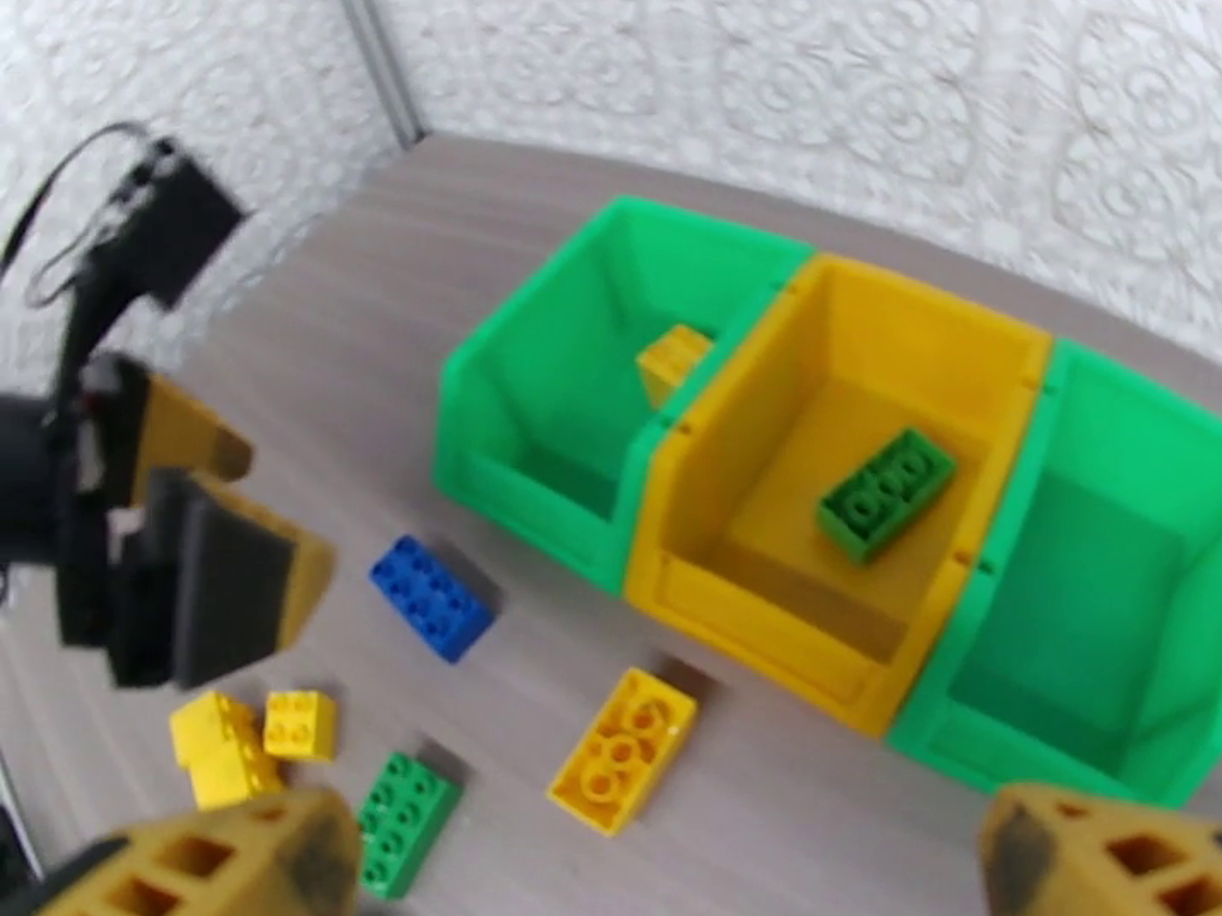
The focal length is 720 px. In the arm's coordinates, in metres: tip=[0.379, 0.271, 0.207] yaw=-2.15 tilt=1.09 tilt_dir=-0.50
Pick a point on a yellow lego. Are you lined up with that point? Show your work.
Yellow lego: at (624, 747)
Spot straight below the gripper: (764, 890)
Offset right in the image ≈ -0.053 m
Offset up in the image ≈ 0.061 m
Image right, in the arm's axes = (cos(yaw), sin(yaw)) = (cos(-2.15), sin(-2.15)) = (-0.547, -0.837)
Image up, in the arm's axes = (-sin(yaw), cos(yaw)) = (0.837, -0.547)
Move = offset right × image right + offset up × image up = -0.053 × (-0.547, -0.837) + 0.061 × (0.837, -0.547) = (0.080, 0.011) m
Target = tip + move = (0.379, 0.271) + (0.080, 0.011) = (0.459, 0.282) m
Length of the move = √(0.080² + 0.011²) = 0.081 m
Lined up (within 0.02 m)? 0.081 ≥ 0.02, so no
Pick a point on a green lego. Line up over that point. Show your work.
Green lego: at (884, 493)
Spot straight below the gripper: (764, 890)
Offset right in the image ≈ 0.065 m
Offset up in the image ≈ 0.167 m
Image right, in the arm's axes = (cos(yaw), sin(yaw)) = (cos(-2.15), sin(-2.15)) = (-0.547, -0.837)
Image up, in the arm's axes = (-sin(yaw), cos(yaw)) = (0.837, -0.547)
Move = offset right × image right + offset up × image up = 0.065 × (-0.547, -0.837) + 0.167 × (0.837, -0.547) = (0.104, -0.146) m
Target = tip + move = (0.379, 0.271) + (0.104, -0.146) = (0.483, 0.125) m
Length of the move = √(0.104² + (-0.146)²) = 0.179 m
Lined up before the move (within 0.02 m)? 0.179 ≥ 0.02, so no
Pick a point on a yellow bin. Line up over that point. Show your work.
Yellow bin: at (802, 475)
Spot straight below the gripper: (764, 890)
Offset right in the image ≈ 0.030 m
Offset up in the image ≈ 0.190 m
Image right, in the arm's axes = (cos(yaw), sin(yaw)) = (cos(-2.15), sin(-2.15)) = (-0.547, -0.837)
Image up, in the arm's axes = (-sin(yaw), cos(yaw)) = (0.837, -0.547)
Move = offset right × image right + offset up × image up = 0.030 × (-0.547, -0.837) + 0.190 × (0.837, -0.547) = (0.143, -0.129) m
Target = tip + move = (0.379, 0.271) + (0.143, -0.129) = (0.522, 0.142) m
Length of the move = √(0.143² + (-0.129)²) = 0.193 m
Lined up before the move (within 0.02 m)? 0.193 ≥ 0.02, so no
